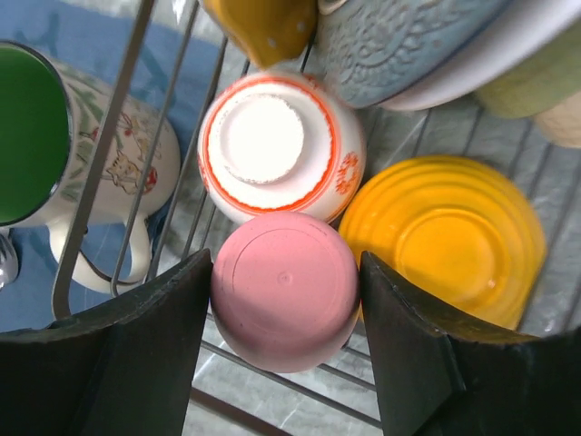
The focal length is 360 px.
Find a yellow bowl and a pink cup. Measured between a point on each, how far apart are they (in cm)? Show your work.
Yellow bowl: at (442, 218), depth ≈ 18.5 cm
Pink cup: at (285, 295), depth ≈ 12.8 cm
Difference across the image ≈ 8.4 cm
Depth difference = 18.5 - 12.8 = 5.7 cm
Straight-line distance = √(difference across the image² + depth difference²) = √(8.4² + 5.7²) = 10.2 cm
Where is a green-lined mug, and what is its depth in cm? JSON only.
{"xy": [53, 106], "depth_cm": 20.9}
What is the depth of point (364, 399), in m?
0.263
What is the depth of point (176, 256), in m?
0.291
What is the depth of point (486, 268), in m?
0.179
